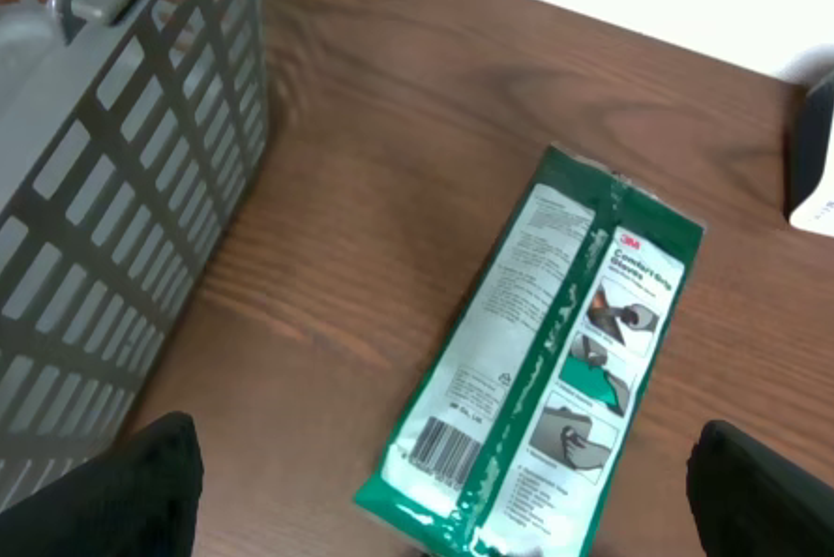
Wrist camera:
Q: If the grey basket at <40, 255> were shoved to the right across the picture, would it head toward the middle or the edge?
A: the middle
Q: To tow the grey basket at <40, 255> toward the nearer side edge of the picture, do you pull it left?
A: yes
